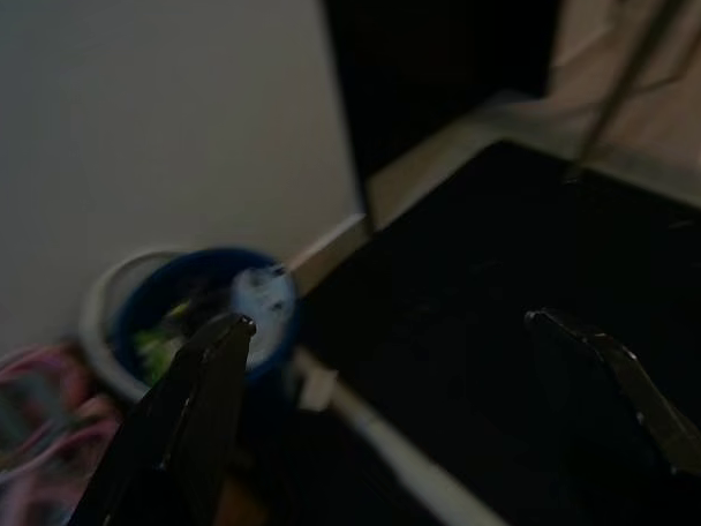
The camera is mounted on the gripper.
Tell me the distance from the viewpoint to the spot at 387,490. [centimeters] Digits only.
83.8

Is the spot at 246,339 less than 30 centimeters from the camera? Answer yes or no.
Yes

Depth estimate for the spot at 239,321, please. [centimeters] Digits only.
10.2

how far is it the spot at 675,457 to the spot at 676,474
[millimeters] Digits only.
2

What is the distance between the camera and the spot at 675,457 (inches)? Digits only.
2.5

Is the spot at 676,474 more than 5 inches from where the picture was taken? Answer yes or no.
No

